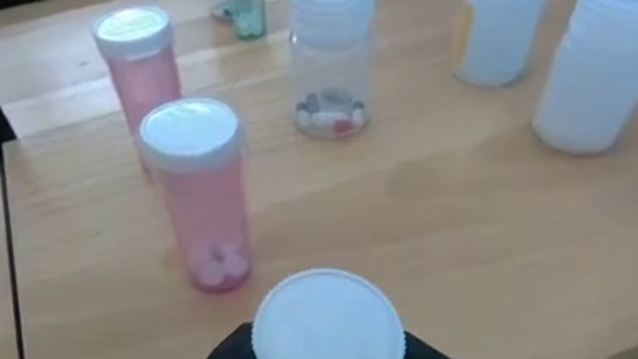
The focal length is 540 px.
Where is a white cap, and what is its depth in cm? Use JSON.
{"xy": [328, 331], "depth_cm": 9.1}
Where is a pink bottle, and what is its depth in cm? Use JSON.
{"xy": [192, 141], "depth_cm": 14.1}
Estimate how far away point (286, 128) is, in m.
0.242
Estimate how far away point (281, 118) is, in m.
0.247
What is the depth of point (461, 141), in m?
0.228
